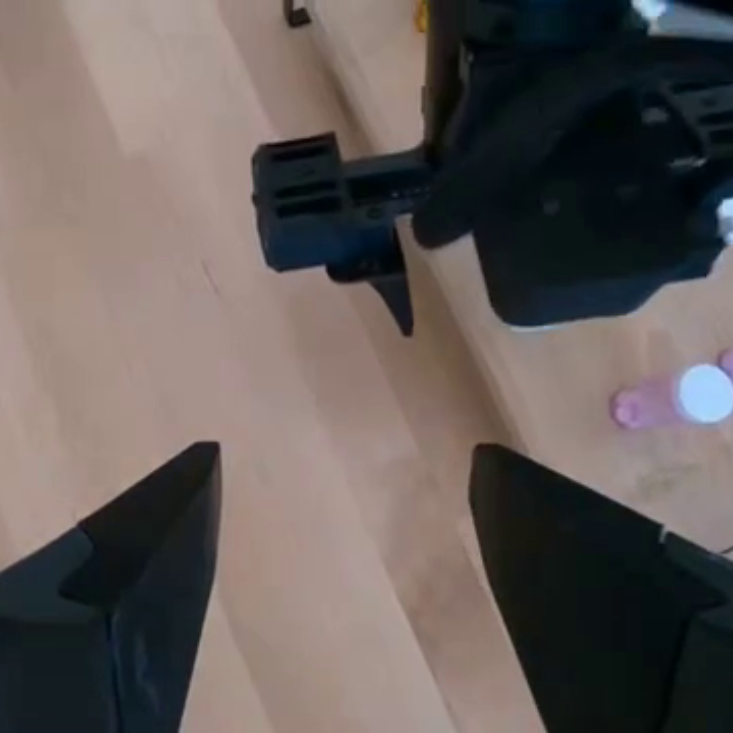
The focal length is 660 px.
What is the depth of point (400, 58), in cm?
38.5
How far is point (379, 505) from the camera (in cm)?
38.2
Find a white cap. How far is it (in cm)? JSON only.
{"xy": [705, 387], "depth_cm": 29.3}
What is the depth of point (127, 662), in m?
0.061
